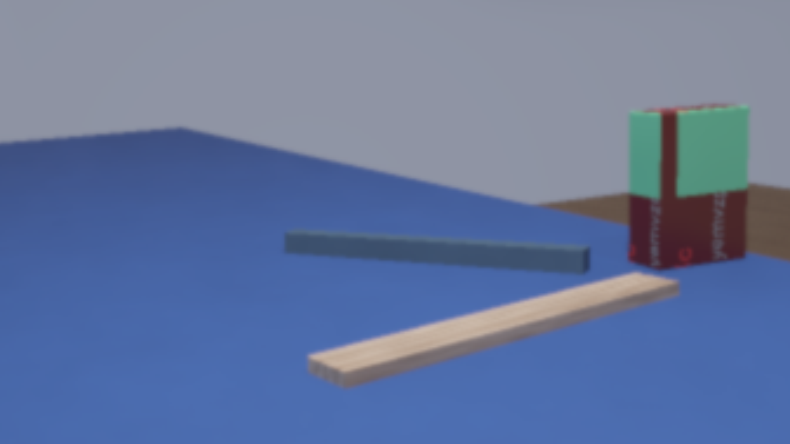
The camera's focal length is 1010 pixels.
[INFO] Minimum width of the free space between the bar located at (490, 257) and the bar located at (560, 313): 32mm
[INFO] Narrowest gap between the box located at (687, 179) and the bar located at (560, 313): 32mm
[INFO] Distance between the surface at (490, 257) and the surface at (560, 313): 112mm
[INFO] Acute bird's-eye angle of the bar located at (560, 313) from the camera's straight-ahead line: 52°
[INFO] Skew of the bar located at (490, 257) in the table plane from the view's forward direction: 63°
